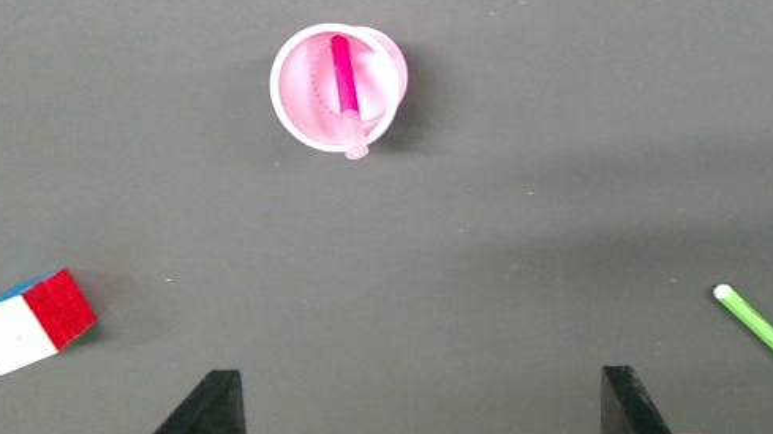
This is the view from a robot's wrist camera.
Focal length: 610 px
[request] End effector frame, image vertical: up or down toward the pink cup at x=302, y=79?
[reply] up
[request] Left/right offset of the pink cup at x=302, y=79 with respect to the end effector? Report lengths in centimetres. A rough figure will do.
[reply] left by 12cm
[request] Determine if the end effector, advanced 20cm along its pointing direction, would still be short of the pink cup at x=302, y=79. Reply YES or NO.
[reply] YES
